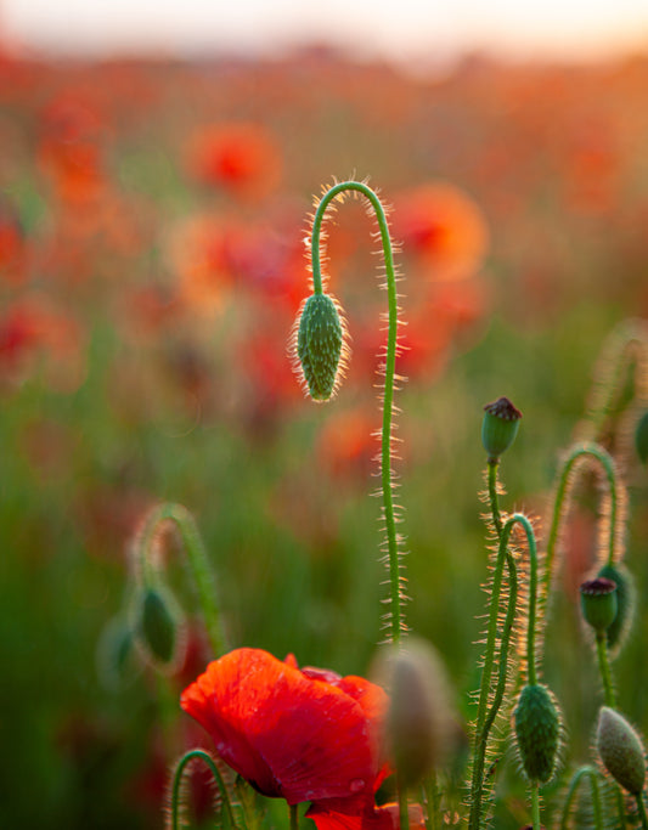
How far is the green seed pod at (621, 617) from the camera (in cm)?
54.3
